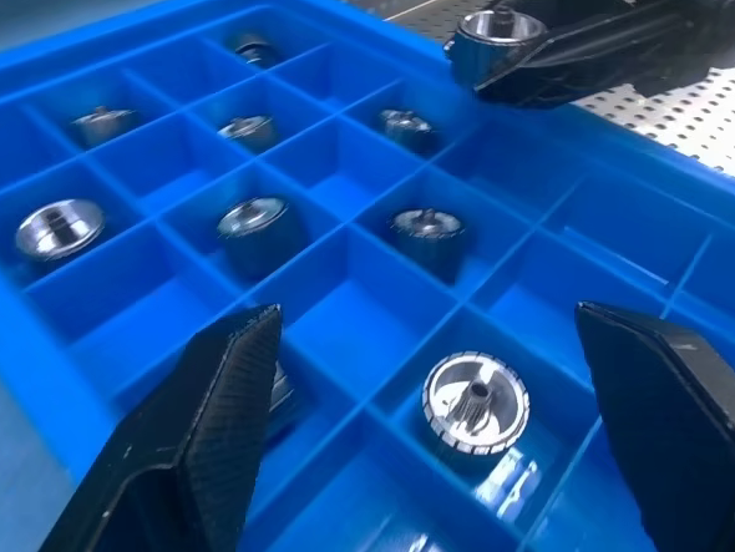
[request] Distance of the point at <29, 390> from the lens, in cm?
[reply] 12.4 centimetres
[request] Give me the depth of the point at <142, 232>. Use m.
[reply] 0.190 metres
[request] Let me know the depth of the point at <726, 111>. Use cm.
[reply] 37.0 centimetres
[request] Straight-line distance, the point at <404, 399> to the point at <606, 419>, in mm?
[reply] 91 millimetres
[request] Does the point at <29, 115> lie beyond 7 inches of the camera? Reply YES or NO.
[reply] YES
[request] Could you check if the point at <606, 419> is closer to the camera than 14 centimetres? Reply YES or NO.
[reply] YES
